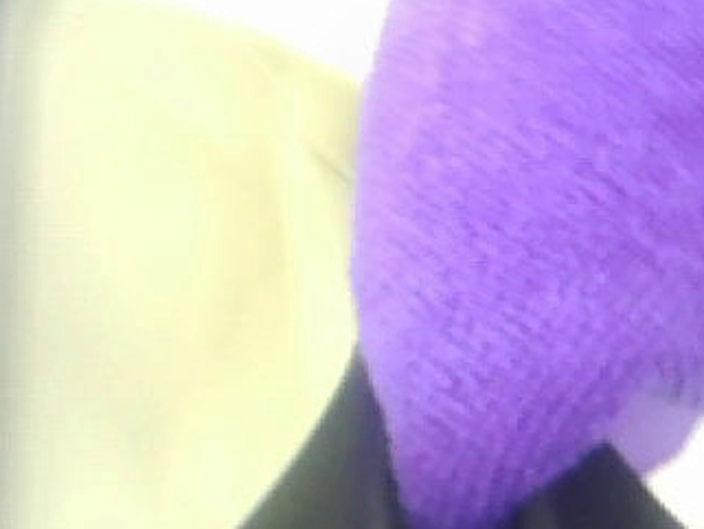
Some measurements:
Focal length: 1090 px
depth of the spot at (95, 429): 466 mm
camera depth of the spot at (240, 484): 444 mm
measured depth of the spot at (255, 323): 454 mm
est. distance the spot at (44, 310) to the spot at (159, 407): 70 mm
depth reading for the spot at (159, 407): 459 mm
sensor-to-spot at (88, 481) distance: 463 mm
